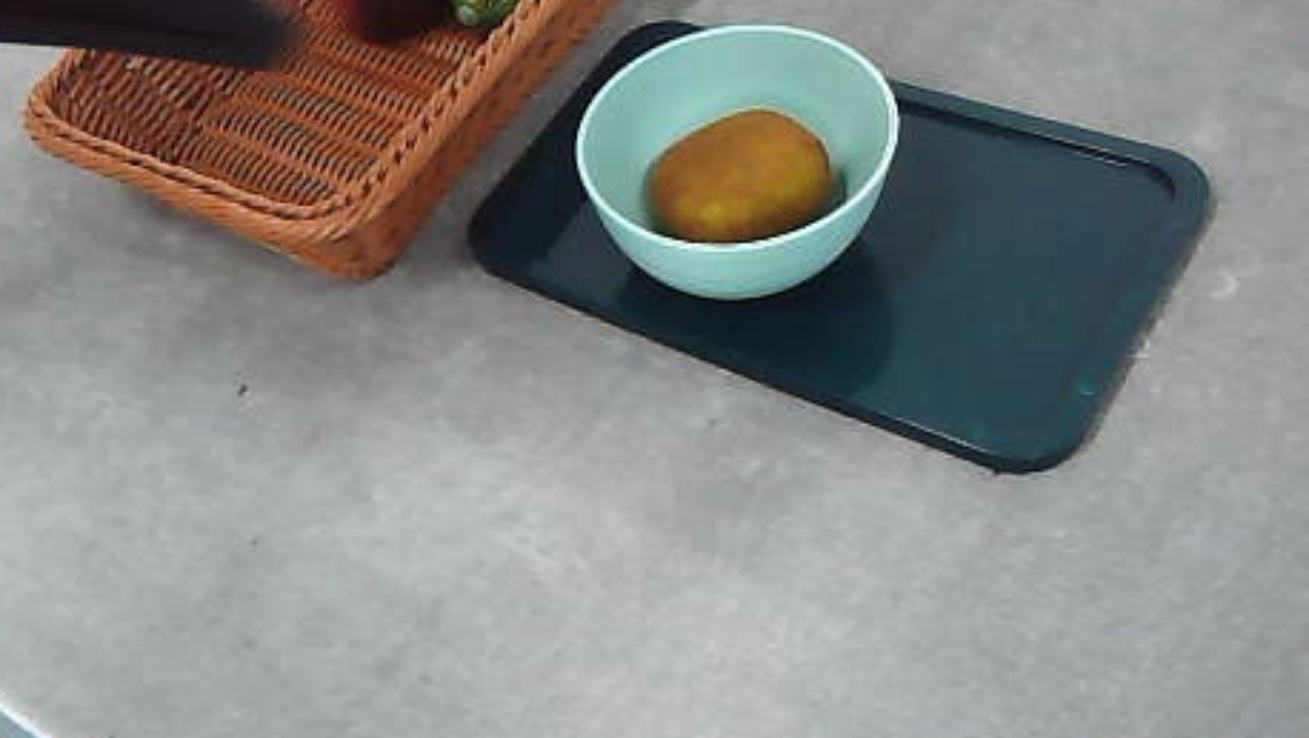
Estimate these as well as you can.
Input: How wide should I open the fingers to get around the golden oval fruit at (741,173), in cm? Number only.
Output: 6.9
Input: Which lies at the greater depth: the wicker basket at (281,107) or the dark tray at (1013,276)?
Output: wicker basket
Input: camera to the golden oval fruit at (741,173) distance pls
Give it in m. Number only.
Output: 0.487
